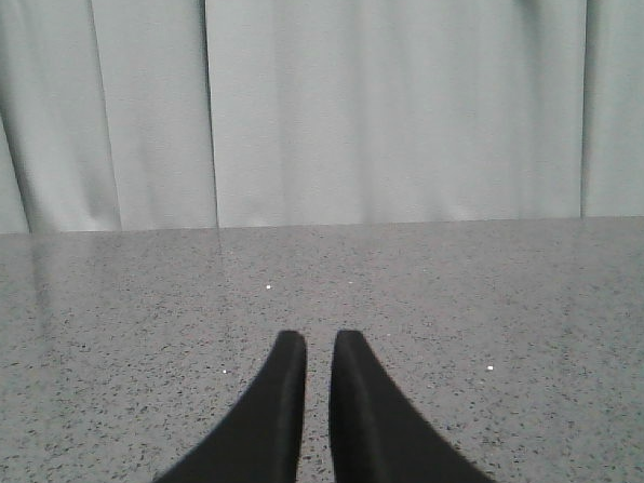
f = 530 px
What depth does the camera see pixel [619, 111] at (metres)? 0.598 metres.
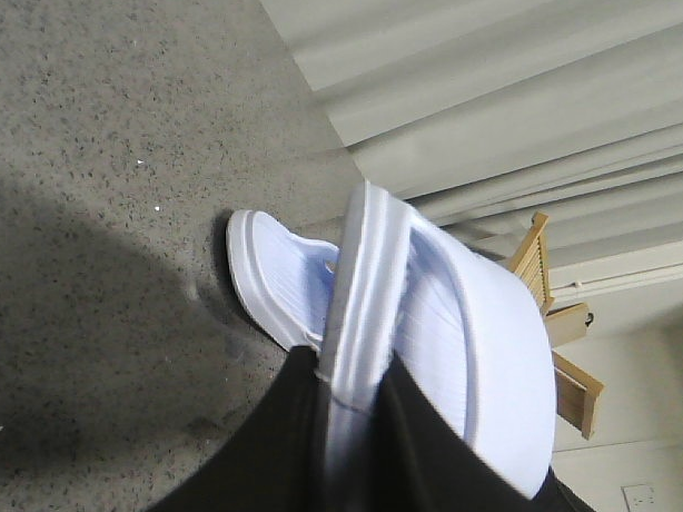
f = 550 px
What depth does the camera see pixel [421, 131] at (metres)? 0.839 metres.
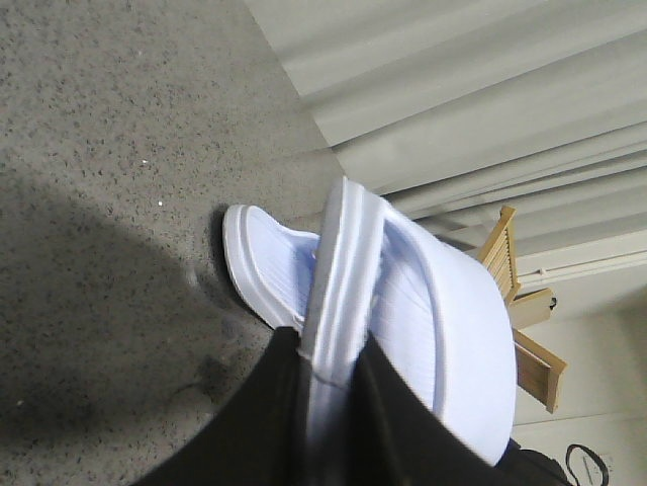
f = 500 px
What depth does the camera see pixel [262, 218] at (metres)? 0.407 metres.
